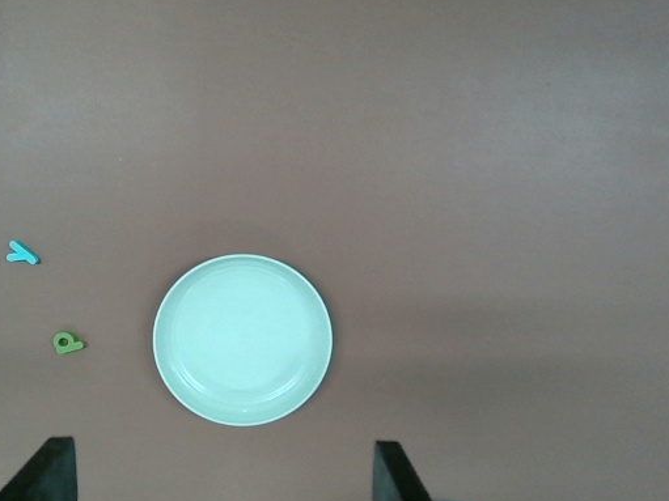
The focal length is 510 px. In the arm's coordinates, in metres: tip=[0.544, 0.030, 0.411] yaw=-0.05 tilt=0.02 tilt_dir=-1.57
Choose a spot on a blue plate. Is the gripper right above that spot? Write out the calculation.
Blue plate: pixel (242, 327)
Going straight down, the gripper lands at: (248, 272)
Gap right in the picture ≈ -0.008 m
Gap up in the picture ≈ -0.064 m
Picture right, in the arm's axes = (cos(yaw), sin(yaw)) = (cos(-0.05), sin(-0.05)) = (0.999, -0.050)
Picture up, in the arm's axes = (-sin(yaw), cos(yaw)) = (0.050, 0.999)
Move = gap right × picture right + gap up × picture up = -0.008 × (0.999, -0.050) + (-0.064) × (0.050, 0.999) = (-0.011, -0.064) m
New position = tip + move = (0.544, 0.030) + (-0.011, -0.064) = (0.533, -0.034) m
Distance to move = √((-0.011)² + (-0.064)²) = 0.065 m
Lined up (within 0.02 m)? 0.065 ≥ 0.02, so no
